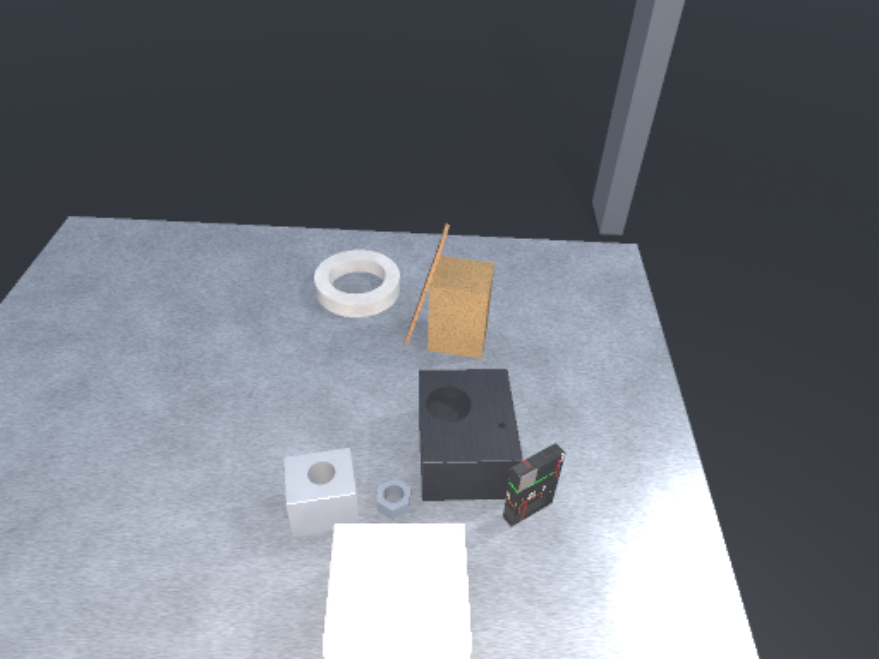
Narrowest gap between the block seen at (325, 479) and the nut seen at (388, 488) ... 1.9cm
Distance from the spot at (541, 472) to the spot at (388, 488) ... 15.5cm
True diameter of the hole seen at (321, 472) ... 2.6cm
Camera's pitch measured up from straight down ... 47 deg
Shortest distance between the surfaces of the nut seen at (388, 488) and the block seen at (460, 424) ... 1.1cm
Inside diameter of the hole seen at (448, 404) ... 4.7cm
